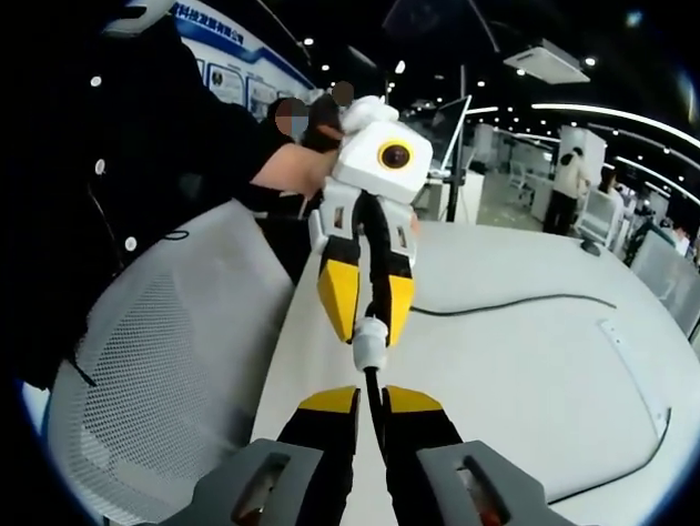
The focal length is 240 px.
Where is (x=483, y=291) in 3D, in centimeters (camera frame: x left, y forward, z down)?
(-23.3, 36.4, 4.8)

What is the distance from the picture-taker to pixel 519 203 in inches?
143.21

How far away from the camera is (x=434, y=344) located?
0.274 meters

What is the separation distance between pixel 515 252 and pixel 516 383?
404 mm

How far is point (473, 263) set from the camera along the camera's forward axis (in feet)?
1.469

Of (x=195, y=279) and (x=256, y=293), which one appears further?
(x=256, y=293)

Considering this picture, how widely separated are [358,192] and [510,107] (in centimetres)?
594.5

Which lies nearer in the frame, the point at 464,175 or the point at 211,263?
the point at 211,263

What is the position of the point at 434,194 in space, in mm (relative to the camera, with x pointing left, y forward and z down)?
(-769, 2014, -637)

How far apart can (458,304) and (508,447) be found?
234 mm

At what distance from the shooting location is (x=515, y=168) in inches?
143.29

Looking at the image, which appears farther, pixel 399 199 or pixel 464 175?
pixel 464 175

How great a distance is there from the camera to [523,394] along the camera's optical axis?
188 mm

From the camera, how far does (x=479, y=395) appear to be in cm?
20.2

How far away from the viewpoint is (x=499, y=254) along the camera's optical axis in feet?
1.575

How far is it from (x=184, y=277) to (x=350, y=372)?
226 mm

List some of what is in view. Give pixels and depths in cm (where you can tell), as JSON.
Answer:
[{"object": "gland", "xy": [369, 343], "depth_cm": 12.6}, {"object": "cable", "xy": [374, 397]}]

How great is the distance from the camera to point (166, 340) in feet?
0.603
